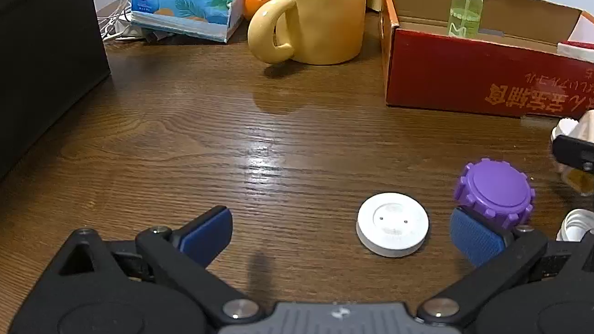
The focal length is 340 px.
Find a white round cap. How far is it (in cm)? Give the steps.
Pixel: (393, 225)
Edge pixels: (357, 219), (427, 231)
Apparent size = √((427 - 357)² + (231 - 219)²) = 71 px
Physical size ≈ 3.9 cm
Depth = focal length · physical size / apparent size = 340 · 3.9 / 71 = 18.7 cm
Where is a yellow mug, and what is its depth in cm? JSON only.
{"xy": [321, 8], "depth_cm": 30.7}
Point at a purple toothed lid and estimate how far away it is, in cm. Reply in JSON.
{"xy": [492, 187], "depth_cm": 19.3}
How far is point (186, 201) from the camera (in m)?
0.20
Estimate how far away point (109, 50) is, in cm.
36.9
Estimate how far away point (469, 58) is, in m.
0.25
